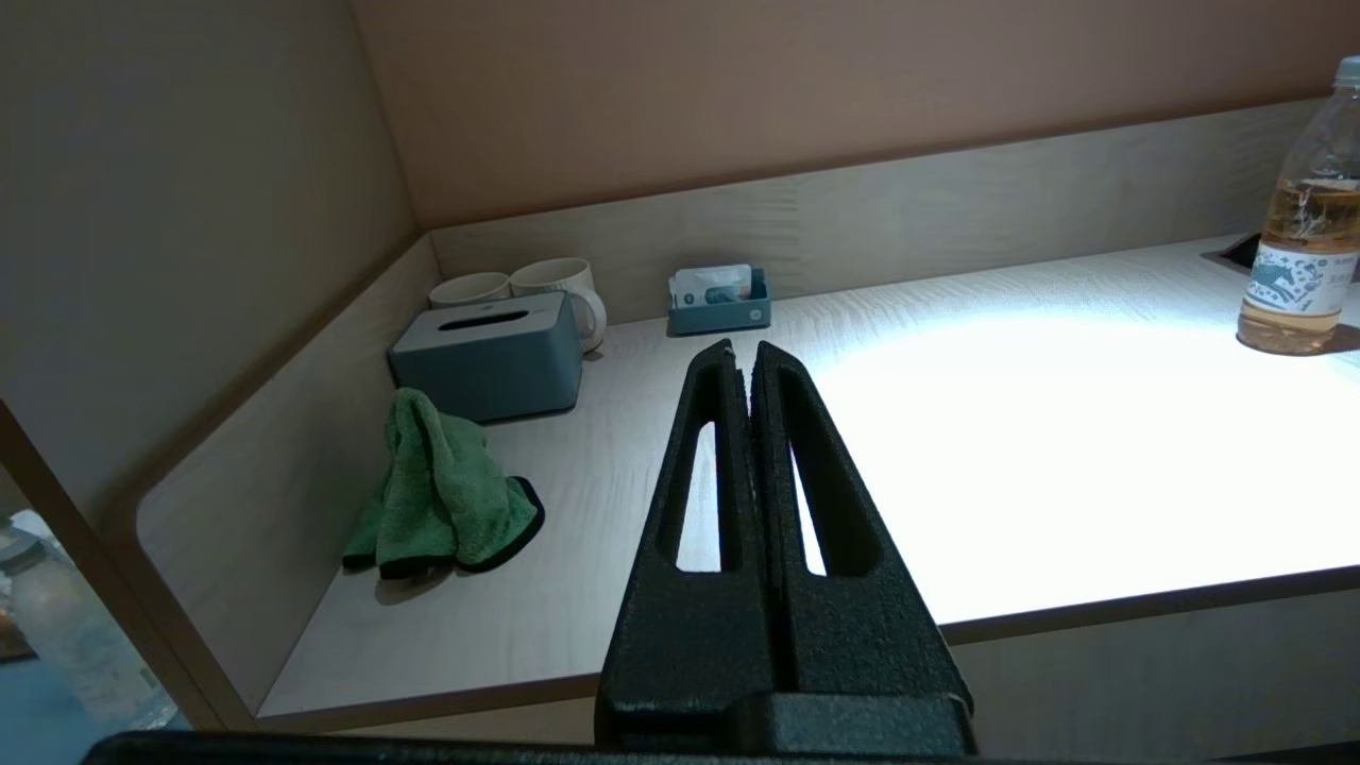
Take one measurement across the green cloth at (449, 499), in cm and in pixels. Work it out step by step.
Actual size ≈ 11.4 cm
Edge pixels: (385, 479), (537, 528)
Size in pixels = √((537 - 385)² + (528 - 479)²) = 160 px
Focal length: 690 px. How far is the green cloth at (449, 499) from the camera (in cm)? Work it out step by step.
Depth = focal length × actual size / size in pixels = 690 × 11.4 / 160 = 49.2 cm
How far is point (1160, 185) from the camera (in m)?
0.817
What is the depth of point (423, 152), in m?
0.767
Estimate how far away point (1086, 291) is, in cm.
75.9
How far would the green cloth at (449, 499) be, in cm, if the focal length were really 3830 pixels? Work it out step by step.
Depth = focal length × actual size / size in pixels = 3830 × 11.4 / 160 = 272.9 cm
